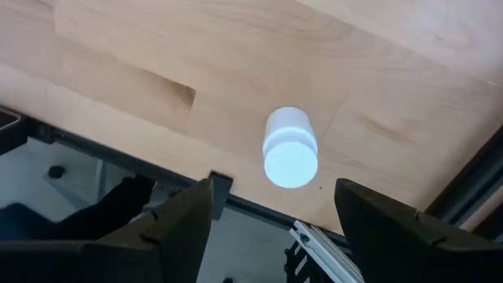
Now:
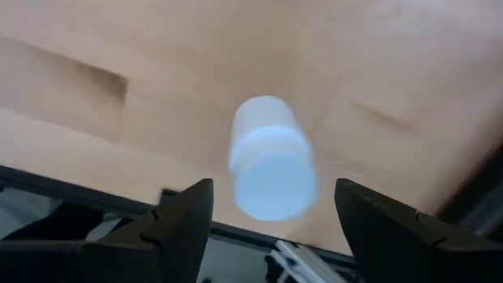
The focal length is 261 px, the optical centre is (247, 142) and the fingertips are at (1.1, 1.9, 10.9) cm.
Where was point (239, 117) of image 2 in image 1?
[270, 122]
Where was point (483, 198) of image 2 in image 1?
[466, 195]
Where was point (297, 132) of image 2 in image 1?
[311, 133]
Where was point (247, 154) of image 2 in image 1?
[272, 146]
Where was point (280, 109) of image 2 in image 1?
[299, 117]
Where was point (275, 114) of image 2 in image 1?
[295, 120]
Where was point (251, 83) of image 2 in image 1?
[280, 97]
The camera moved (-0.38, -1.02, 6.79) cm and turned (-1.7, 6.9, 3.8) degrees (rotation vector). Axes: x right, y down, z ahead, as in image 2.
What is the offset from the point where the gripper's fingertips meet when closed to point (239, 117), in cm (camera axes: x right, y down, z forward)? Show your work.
Match in image 1: (270, 122)
Lens distortion: small
Corrected for the turn = (270, 122) rotated by (1.7, -6.9, -3.8) degrees = (237, 114)
Disparity in y = 114 - 117 = -3 px, too small to triangulate
Estimated depth: about 15.6 cm
Right of the camera = (x - centre x) * depth / focal length = (239 - 247) * 15.6 / 261 = -0.5 cm
Down from the camera = (y - centre y) * depth / focal length = (117 - 142) * 15.6 / 261 = -1.5 cm
Offset = (right, down, depth) - fingertips = (-0.5, -1.5, 15.6) - (1.1, 1.9, 10.9) = (-1.6, -3.4, 4.7) cm
Between the fingers? no
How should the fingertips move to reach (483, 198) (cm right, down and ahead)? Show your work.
Match in image 1: (466, 195)
Lens distortion: small
Corrected for the turn = (466, 195) rotated by (1.7, -6.9, -3.8) degrees = (419, 170)
Disparity in x = 419 - 483 = -64 px
Pixels from centre = 419 - 247 = 172 px
Depth = (focal length * move right - pixels from centre * move ahead) / disparity = (261 * (-0.38) - 172 * 6.79) / (-64) = (-99.18 - 1167.88) / (-64) = -1267.06 / (-64) = 19.8 cm
Right of the camera: about 18.1 cm
Down from the camera: about 4.3 cm
Offset = (right, down, depth) - fingertips = (18.1, 4.3, 19.8) - (1.1, 1.9, 10.9) = (17.0, 2.4, 8.9) cm
Between the fingers? no
